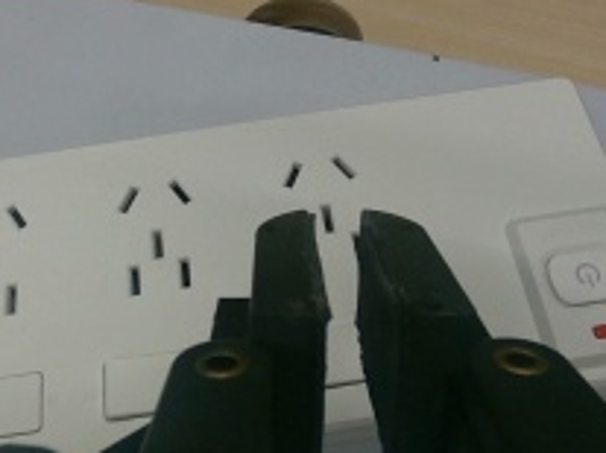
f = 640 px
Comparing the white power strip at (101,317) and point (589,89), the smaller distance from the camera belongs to the white power strip at (101,317).
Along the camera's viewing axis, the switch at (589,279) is 15.2 cm out.
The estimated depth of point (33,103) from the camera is 21.4 cm.
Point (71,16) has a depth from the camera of 23.2 cm.
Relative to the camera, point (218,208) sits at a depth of 16.6 cm.
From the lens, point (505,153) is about 17.1 cm away.
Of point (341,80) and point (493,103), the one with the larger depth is point (341,80).
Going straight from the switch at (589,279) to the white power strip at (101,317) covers 11.7 cm.
